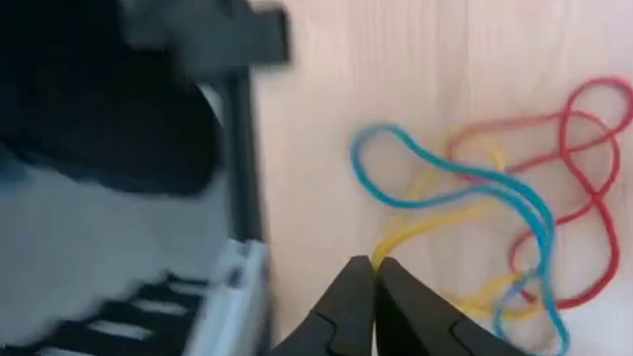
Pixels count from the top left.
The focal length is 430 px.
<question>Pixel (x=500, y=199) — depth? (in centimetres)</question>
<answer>16.1 cm</answer>
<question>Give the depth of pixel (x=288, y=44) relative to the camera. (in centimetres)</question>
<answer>18.6 cm</answer>
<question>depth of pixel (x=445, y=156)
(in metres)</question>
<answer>0.167 m</answer>
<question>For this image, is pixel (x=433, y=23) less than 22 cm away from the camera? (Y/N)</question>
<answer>Y</answer>
